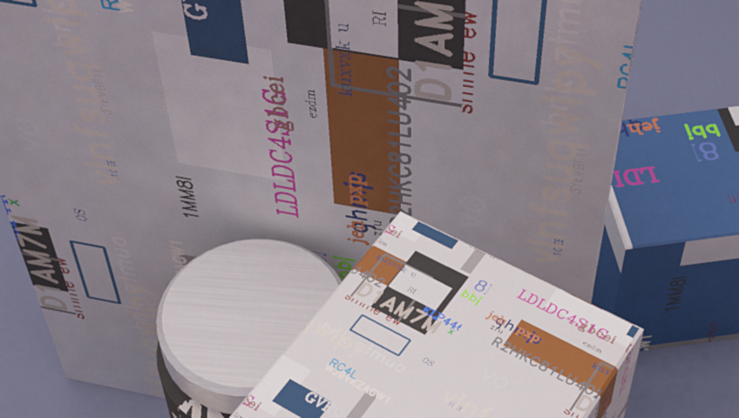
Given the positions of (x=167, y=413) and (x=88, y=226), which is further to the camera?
(x=167, y=413)

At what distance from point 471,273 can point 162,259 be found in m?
0.174

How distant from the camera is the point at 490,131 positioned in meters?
0.388

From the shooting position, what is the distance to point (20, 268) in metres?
0.602

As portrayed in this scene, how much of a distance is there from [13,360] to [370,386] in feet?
0.975

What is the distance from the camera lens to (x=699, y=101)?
0.658 meters

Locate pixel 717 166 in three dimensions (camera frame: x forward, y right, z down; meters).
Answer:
(0.533, 0.137, -0.017)

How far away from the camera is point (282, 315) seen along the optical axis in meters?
0.425

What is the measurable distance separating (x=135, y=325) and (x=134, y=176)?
0.091m

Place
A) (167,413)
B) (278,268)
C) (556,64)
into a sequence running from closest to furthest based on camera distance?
1. (556,64)
2. (278,268)
3. (167,413)

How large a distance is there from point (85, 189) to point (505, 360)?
0.637 ft

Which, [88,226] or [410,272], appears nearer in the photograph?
[410,272]

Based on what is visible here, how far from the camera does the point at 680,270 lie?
1.719ft

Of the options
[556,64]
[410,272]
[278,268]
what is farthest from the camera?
[278,268]

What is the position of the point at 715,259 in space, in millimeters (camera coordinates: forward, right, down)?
(521, 134, 19)

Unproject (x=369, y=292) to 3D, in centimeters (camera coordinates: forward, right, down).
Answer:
(33.3, 0.0, 2.1)

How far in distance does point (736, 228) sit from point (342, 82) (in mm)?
198

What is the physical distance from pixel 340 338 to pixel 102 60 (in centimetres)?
13.3

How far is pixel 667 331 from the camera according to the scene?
55.6cm

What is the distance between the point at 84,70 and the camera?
1.351 feet

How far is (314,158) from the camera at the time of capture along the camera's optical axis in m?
0.416

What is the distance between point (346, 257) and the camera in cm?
45.1
